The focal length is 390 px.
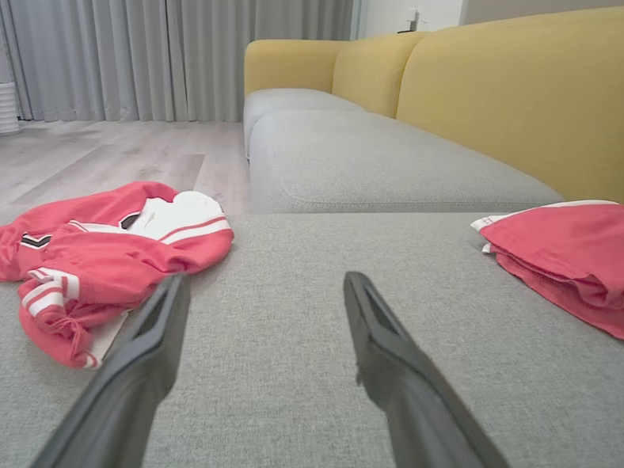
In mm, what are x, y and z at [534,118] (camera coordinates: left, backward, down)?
(-494, -933, -258)

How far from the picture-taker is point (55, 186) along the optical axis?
169.6 cm

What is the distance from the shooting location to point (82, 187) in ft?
5.559

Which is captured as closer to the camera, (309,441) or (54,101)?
(309,441)

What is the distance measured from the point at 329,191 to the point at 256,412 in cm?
52.1

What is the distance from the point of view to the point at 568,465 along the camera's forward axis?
0.197 meters

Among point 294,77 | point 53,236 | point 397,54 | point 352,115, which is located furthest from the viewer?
point 294,77

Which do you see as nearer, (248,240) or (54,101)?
(248,240)

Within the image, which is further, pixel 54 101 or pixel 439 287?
pixel 54 101

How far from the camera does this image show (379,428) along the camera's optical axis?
20.4cm

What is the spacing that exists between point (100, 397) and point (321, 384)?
0.182 m

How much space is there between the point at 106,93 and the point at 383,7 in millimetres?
2440

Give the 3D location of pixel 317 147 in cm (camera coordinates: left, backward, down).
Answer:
(-1.2, -92.1, -20.0)

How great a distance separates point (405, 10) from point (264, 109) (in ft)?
4.046

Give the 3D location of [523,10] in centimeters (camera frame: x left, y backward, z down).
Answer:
(-73.1, -145.2, -77.8)

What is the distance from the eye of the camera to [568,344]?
272 millimetres

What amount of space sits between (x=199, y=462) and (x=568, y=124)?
0.934 m

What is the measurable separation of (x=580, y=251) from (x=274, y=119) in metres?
1.208

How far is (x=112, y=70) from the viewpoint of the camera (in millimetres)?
3329

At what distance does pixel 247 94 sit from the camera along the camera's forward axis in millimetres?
2870

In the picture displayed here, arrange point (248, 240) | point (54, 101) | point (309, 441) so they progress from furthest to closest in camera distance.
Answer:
point (54, 101) > point (248, 240) > point (309, 441)

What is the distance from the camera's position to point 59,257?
0.894 ft

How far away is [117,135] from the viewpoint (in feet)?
9.394
